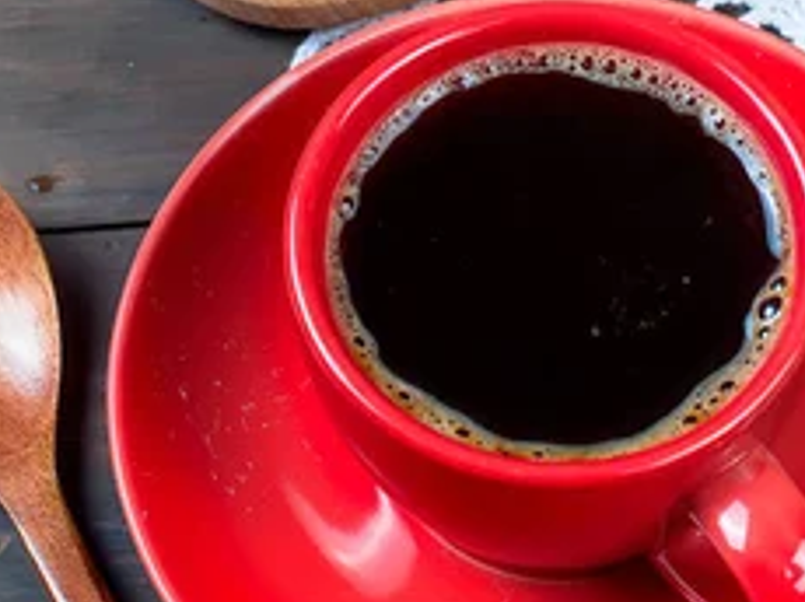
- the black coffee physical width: 0.07 meters
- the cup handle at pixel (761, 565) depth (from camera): 0.51 meters
